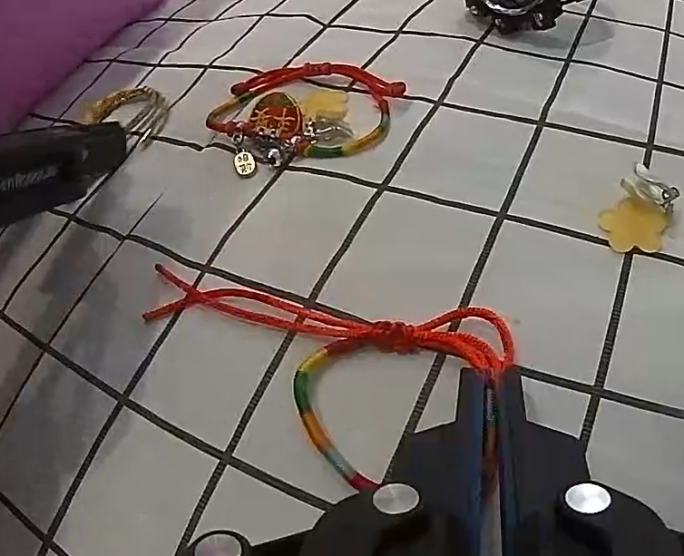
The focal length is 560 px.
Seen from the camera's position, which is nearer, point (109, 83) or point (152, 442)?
point (152, 442)

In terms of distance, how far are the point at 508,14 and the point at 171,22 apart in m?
0.20

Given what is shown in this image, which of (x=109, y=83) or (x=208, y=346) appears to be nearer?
(x=208, y=346)

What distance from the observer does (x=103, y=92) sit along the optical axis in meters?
0.26

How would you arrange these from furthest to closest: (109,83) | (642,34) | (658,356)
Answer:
(109,83), (642,34), (658,356)

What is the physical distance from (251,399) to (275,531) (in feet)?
0.12

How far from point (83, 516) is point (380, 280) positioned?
0.352 ft

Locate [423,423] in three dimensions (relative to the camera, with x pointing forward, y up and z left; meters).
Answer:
(0.127, -0.034, -0.018)

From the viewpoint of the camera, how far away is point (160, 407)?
0.477 feet

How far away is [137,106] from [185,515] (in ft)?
0.62

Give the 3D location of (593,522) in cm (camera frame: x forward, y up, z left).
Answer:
(6.6, -3.5, -3.3)

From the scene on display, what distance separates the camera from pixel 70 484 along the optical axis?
0.447 ft

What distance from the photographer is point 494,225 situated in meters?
0.16

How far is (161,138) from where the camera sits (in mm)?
221

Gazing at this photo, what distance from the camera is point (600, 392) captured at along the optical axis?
0.12 metres

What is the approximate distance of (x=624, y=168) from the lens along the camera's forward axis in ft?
0.53

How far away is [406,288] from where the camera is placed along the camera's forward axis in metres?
0.15

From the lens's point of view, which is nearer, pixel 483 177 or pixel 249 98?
pixel 483 177

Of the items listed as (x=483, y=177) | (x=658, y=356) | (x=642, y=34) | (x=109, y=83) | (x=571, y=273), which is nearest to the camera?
(x=658, y=356)

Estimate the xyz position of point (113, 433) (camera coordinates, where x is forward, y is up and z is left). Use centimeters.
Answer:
(14.3, -4.2, 6.6)

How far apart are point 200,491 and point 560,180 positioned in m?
0.14

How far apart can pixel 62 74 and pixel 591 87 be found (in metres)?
0.28

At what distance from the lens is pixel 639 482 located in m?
0.11
